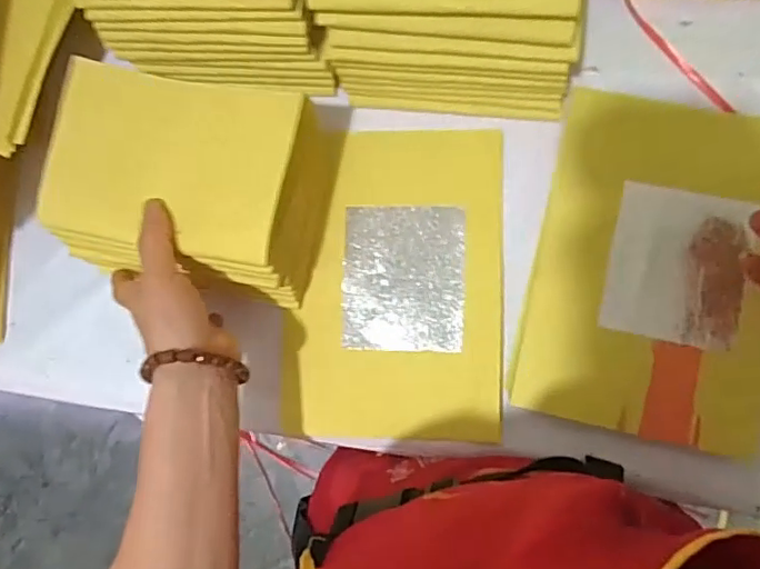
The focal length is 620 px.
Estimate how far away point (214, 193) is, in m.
0.384
